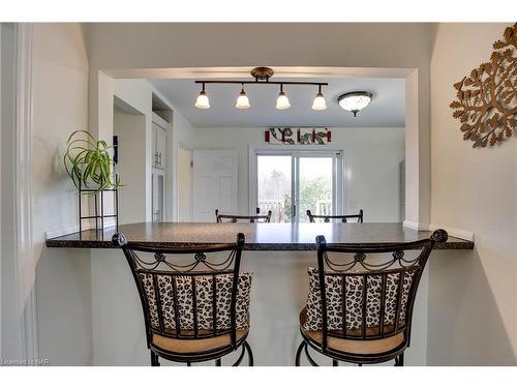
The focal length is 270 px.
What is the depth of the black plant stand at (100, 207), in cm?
157.9
